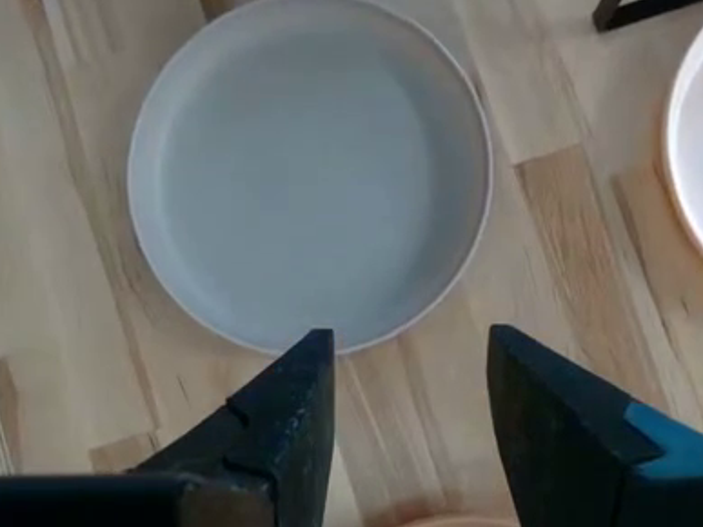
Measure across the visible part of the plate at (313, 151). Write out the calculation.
True size ≈ 18.9 cm
Opposite edges: (128, 177), (489, 168)
Size in the image = sqrt((489 - 128)^2 + (177 - 168)^2) = 361 px
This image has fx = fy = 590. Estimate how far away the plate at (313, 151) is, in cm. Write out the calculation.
Depth = focal length * true size / size in the image = 590 * 18.9 / 361 = 30.9 cm
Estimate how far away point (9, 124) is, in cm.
33.6
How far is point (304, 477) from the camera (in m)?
0.07
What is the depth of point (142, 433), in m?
0.32
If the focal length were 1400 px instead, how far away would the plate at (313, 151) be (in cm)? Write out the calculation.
Depth = focal length * true size / size in the image = 1400 * 18.9 / 361 = 73.3 cm
